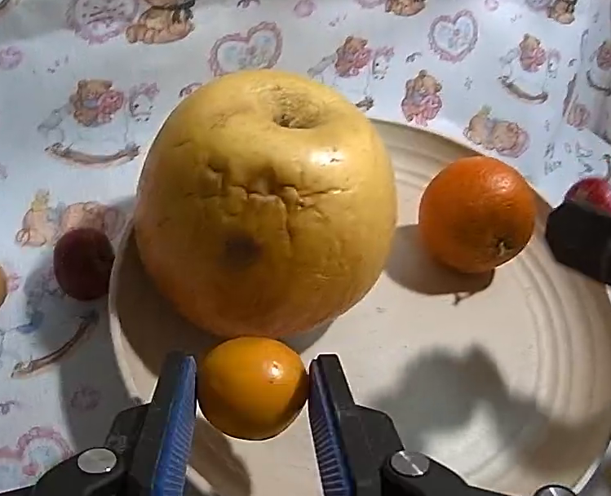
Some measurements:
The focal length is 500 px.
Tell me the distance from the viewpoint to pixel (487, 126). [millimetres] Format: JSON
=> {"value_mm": 306}
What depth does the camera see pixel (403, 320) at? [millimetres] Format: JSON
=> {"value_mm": 190}
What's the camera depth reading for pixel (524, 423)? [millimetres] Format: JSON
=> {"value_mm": 167}
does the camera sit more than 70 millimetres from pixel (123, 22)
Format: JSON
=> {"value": true}
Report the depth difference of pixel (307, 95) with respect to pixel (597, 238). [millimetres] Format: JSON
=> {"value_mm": 42}
